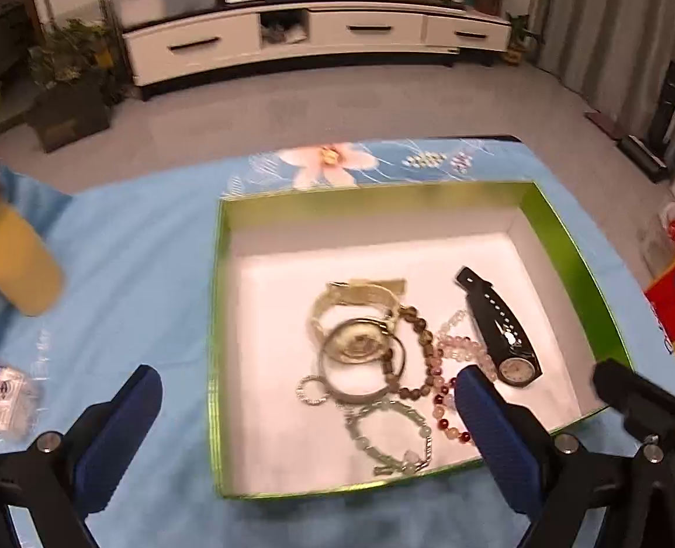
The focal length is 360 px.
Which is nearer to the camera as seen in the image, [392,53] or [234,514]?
[234,514]

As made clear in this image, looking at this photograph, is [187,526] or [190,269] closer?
[187,526]

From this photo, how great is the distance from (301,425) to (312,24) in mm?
1690

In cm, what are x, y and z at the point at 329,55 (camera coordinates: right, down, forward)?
(-2.1, -109.4, 156.2)

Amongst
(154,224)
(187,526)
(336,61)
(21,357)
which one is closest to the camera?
(187,526)

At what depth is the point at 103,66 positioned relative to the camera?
4.049 ft

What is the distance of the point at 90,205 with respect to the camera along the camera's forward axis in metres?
0.345

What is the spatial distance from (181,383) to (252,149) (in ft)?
3.572

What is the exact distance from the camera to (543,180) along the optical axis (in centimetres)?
42.0

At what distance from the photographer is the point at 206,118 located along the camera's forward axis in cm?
129.5

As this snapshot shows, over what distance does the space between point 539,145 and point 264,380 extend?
158.1 cm

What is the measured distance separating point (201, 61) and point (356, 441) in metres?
1.672

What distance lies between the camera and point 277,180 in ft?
1.257

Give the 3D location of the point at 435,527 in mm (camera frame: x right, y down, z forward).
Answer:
(70, 170, 191)

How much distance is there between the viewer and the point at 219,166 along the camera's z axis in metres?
0.387

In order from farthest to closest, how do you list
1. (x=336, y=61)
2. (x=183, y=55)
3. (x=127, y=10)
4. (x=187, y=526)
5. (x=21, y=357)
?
(x=336, y=61) > (x=183, y=55) > (x=127, y=10) > (x=21, y=357) > (x=187, y=526)

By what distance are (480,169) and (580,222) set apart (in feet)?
0.492

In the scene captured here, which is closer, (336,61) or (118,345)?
(118,345)

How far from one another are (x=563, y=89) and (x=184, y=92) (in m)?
2.325

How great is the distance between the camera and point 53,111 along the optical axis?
3.508 ft

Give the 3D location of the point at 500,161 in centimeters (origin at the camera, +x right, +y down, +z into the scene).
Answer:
(22.4, -15.0, 43.5)

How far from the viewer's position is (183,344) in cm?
26.2

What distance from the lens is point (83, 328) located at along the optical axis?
26.0cm
